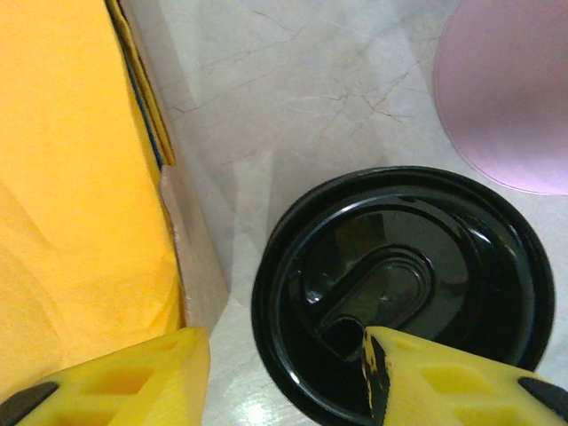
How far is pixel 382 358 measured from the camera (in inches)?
3.00

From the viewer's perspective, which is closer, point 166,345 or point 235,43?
point 166,345

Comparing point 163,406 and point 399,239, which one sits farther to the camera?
point 399,239

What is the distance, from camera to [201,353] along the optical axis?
0.281 ft

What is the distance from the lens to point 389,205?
0.11 m

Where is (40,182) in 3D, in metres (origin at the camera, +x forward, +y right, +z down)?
(0.122, -0.085, -0.011)

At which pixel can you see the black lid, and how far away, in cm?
[399,284], 12.2 cm

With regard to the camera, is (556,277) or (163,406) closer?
(163,406)

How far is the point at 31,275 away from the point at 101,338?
1.37 inches

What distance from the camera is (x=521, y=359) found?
0.345ft

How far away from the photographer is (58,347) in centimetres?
12.1

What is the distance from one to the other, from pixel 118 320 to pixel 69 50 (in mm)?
95

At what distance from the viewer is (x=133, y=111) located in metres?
0.12

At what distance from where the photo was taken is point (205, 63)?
0.15 metres

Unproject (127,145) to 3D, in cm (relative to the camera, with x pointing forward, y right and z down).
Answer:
(12.1, -5.3, -2.4)

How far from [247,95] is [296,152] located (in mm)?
34

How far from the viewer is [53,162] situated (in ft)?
0.40
